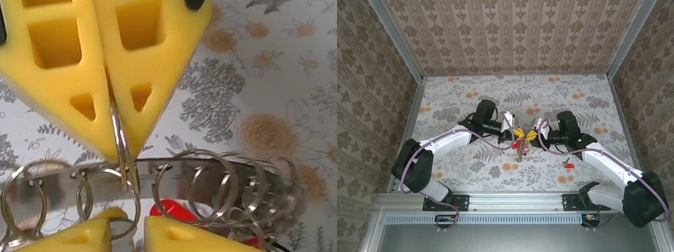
* **point-to-point distance the surface at (x=63, y=17)–the surface at (x=177, y=73):** 2.7 cm
* **point-to-point distance the surface at (x=316, y=139)–the surface at (x=225, y=40):** 12.0 cm
* **point-to-point distance the surface at (x=37, y=76)–the surface at (x=336, y=91):** 30.3 cm
* **more distant of the surface at (x=336, y=91) / the surface at (x=37, y=76):** The surface at (x=336, y=91)
* **the surface at (x=316, y=139) camera depth:** 30.6 cm
* **camera-to-surface at (x=63, y=17) distance:** 7.6 cm
* **the surface at (x=53, y=81)/the surface at (x=225, y=40) closer to camera:** The surface at (x=53, y=81)
